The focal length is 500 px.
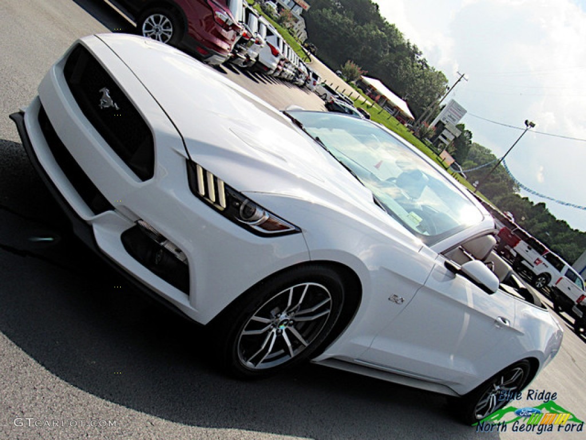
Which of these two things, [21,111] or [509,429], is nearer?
[21,111]

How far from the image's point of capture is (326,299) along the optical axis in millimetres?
2744

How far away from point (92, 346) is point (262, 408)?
98 centimetres

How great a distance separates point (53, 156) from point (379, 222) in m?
1.85

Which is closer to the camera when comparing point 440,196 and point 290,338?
point 290,338

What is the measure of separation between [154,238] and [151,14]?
292 inches

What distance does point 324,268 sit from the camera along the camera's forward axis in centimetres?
259

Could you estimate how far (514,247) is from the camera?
22.2 m

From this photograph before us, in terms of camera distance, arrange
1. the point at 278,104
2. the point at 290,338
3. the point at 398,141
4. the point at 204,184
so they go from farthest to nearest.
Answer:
the point at 278,104, the point at 398,141, the point at 290,338, the point at 204,184

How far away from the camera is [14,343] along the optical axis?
2260 millimetres

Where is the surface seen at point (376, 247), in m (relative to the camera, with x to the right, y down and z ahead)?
(0.45, 0.15, 2.75)

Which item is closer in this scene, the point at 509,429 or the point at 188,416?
the point at 188,416

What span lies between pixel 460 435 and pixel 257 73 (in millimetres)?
17339

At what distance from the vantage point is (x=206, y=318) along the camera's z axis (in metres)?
2.47

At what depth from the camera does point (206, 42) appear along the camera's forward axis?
8.95 m

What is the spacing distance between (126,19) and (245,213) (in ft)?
31.5

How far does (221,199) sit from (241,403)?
1173 millimetres

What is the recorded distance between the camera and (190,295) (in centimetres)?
242

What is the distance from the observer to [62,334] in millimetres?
2471

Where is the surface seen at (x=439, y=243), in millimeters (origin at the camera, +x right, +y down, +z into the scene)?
(970, 153, 3334)

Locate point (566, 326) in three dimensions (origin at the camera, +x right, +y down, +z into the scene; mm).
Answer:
(9348, 3632, 17266)

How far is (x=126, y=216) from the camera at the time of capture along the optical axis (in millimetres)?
2438

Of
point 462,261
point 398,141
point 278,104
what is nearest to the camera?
point 462,261
